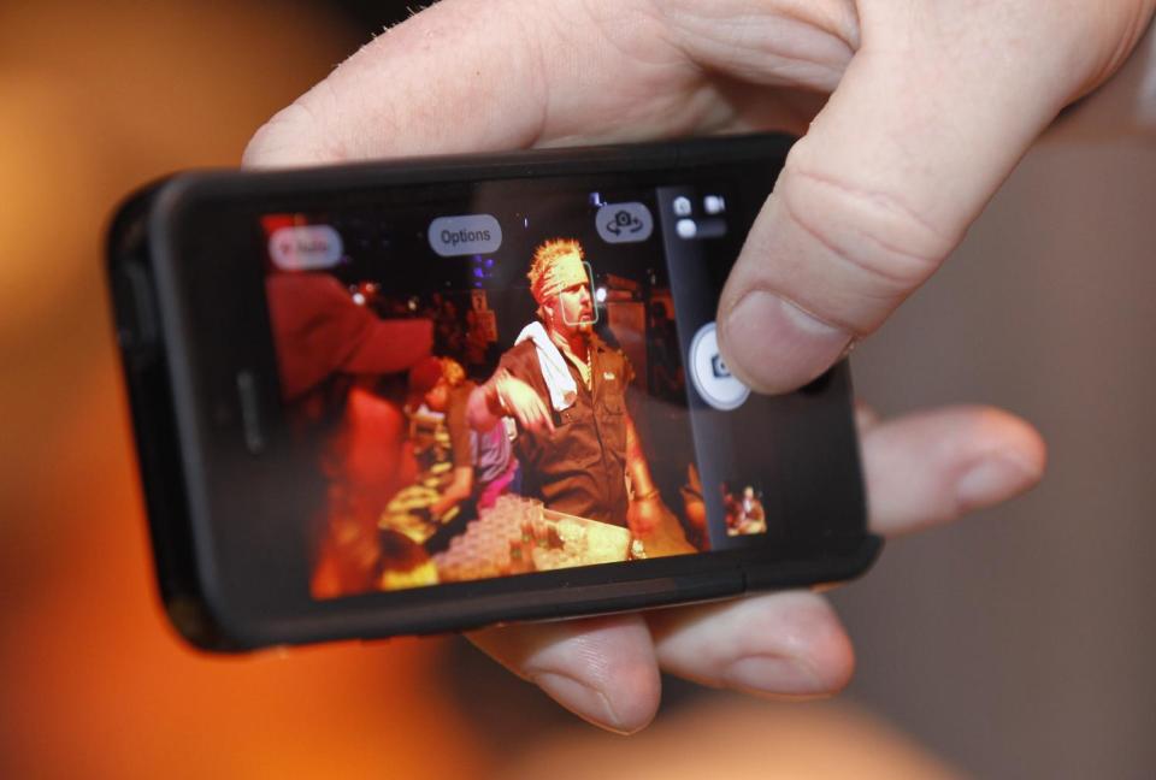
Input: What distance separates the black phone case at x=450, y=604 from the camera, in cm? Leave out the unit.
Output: 23.2
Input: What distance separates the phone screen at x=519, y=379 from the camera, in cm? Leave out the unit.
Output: 24.2
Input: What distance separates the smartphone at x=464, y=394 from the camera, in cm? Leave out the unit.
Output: 23.8
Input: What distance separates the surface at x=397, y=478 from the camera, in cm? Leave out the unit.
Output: 23.2
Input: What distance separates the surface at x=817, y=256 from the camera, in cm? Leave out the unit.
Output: 23.0
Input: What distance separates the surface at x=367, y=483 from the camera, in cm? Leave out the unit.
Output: 23.0
